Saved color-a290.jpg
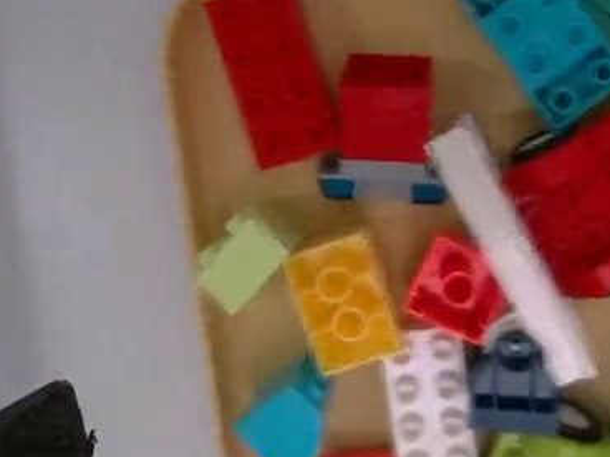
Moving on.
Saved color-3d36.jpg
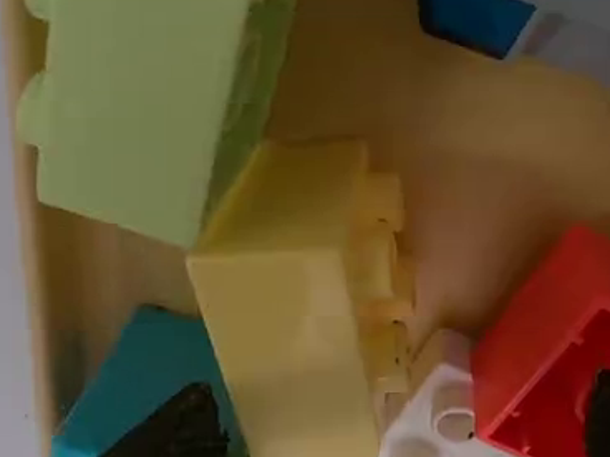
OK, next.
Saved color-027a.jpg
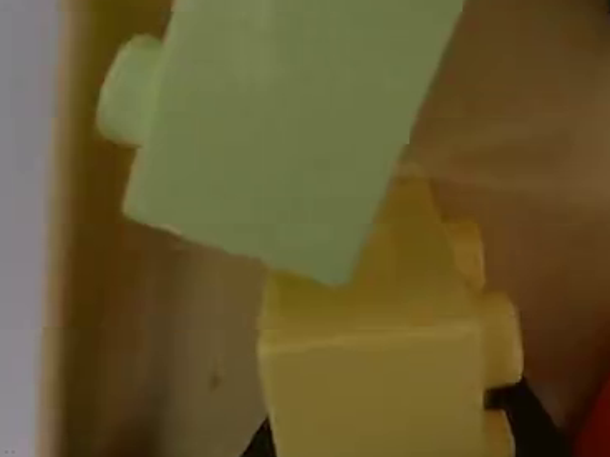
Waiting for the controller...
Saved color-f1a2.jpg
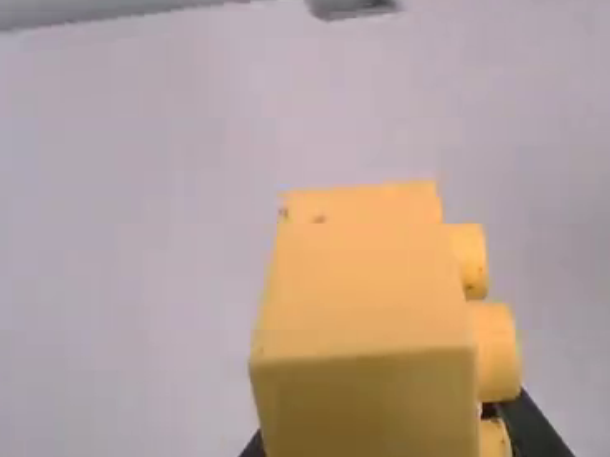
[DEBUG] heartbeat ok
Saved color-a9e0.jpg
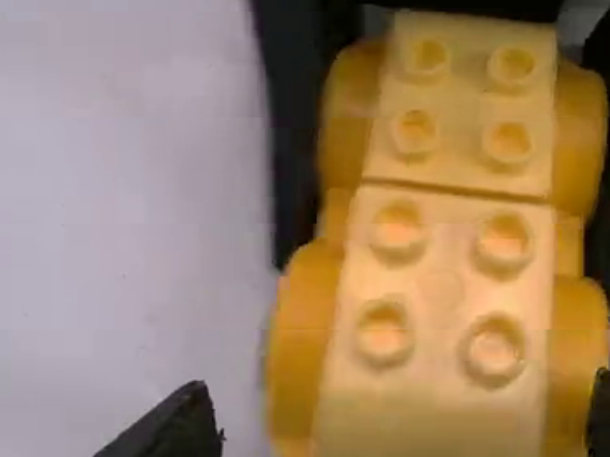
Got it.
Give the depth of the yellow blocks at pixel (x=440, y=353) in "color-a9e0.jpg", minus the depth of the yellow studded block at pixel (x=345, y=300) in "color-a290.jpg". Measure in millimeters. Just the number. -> -140
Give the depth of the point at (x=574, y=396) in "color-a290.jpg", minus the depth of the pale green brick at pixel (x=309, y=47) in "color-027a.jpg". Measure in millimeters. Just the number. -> 210
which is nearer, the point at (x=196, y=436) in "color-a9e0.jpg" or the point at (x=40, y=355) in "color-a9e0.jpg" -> point at (x=196, y=436) in "color-a9e0.jpg"
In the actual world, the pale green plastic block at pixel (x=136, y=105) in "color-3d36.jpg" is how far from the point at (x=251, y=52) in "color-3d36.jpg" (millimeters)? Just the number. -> 14
